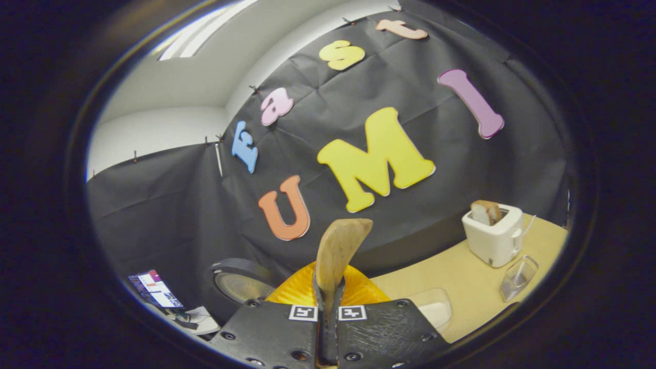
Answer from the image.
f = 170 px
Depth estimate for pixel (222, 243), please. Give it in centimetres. Pixel (222, 243) sits 87.1cm from the camera.
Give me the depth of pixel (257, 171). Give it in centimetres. The distance between the lens and pixel (257, 171) is 88.5cm.
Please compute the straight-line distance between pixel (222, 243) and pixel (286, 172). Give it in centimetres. Pixel (222, 243) and pixel (286, 172) sit about 64.1cm from each other.
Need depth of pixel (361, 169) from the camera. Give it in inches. The distance between the lens and pixel (361, 169) is 23.6in.
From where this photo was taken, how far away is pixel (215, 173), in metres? Pixel (215, 173) lies at roughly 1.017m from the camera.
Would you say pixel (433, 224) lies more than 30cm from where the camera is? Yes.
